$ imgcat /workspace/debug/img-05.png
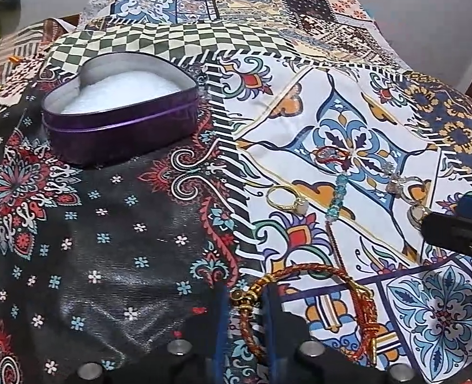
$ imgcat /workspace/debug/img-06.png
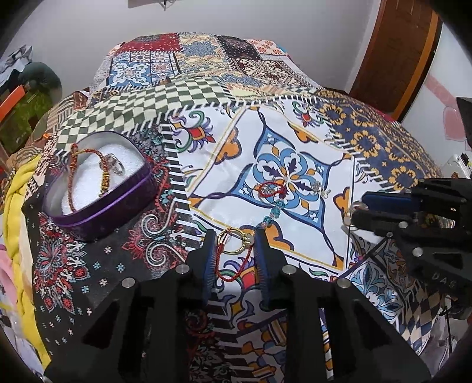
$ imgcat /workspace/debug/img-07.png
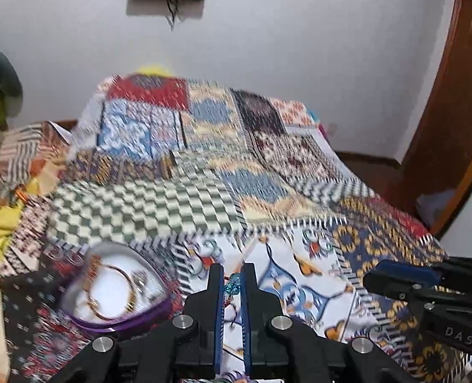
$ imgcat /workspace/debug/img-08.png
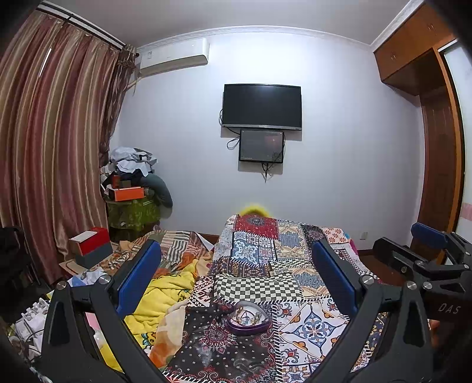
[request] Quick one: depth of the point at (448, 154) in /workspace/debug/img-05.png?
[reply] 21.2 cm.
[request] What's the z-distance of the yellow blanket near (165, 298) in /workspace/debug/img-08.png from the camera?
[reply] 47.7 cm.
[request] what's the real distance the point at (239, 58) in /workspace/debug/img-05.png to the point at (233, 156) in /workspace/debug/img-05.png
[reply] 10.6 cm.
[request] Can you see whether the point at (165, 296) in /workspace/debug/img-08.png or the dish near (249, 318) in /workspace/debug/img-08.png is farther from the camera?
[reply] The point at (165, 296) in /workspace/debug/img-08.png.
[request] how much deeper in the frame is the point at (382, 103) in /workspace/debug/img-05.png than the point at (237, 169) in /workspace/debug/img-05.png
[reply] 7.0 cm.
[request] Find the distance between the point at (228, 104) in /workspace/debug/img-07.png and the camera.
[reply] 76.6 cm.
